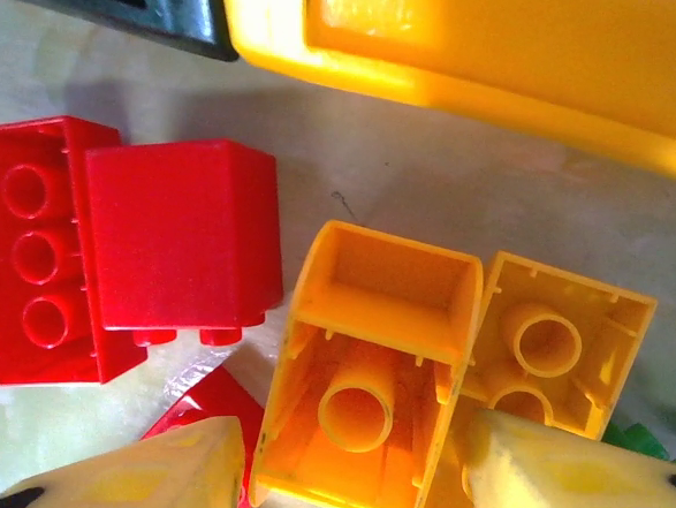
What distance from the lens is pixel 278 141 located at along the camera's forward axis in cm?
11.8

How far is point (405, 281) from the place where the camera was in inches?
3.95

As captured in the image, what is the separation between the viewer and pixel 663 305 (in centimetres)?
10.6

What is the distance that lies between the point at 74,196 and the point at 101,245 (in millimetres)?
18

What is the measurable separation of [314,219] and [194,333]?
0.048 metres

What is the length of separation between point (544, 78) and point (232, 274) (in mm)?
66

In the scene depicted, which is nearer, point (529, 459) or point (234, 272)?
point (529, 459)

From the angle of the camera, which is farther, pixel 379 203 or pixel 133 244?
pixel 379 203

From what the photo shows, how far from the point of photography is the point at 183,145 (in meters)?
0.090

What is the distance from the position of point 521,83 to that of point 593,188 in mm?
47

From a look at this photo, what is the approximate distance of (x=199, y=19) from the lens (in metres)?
0.082

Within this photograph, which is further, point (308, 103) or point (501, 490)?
point (308, 103)

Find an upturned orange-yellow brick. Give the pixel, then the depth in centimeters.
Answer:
(366,408), 9.1 centimeters

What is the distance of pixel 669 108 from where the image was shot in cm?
6.9

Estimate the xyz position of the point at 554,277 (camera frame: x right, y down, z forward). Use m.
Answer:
(0.043, 0.005, 0.088)

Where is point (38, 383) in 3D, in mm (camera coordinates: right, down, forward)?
(-75, 32, 112)

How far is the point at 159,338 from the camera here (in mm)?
106

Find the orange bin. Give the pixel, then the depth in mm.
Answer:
[493,51], 71 mm

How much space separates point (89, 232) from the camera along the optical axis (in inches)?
4.16
